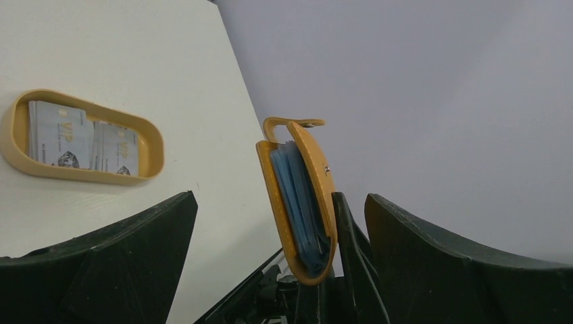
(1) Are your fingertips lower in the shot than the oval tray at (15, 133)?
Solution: yes
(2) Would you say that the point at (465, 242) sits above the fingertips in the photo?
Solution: no
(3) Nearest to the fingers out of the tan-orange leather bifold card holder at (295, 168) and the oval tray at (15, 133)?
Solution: the tan-orange leather bifold card holder
